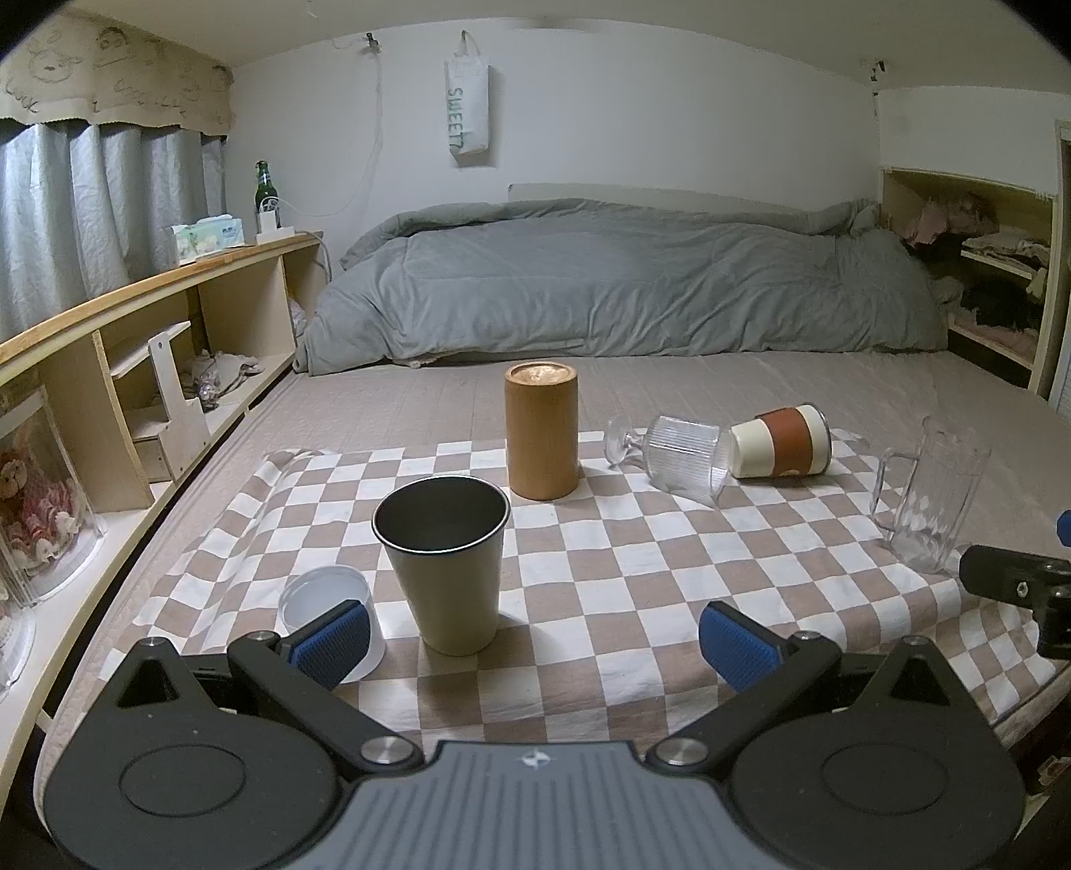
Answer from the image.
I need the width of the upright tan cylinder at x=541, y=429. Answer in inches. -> 2.6 in.
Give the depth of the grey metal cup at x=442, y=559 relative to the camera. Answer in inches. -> 10.3 in.
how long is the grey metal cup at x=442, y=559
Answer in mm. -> 113 mm.
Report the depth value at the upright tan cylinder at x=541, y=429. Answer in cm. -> 44.7 cm.
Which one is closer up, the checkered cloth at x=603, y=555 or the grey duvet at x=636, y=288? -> The checkered cloth.
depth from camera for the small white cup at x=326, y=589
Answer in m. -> 0.317 m.
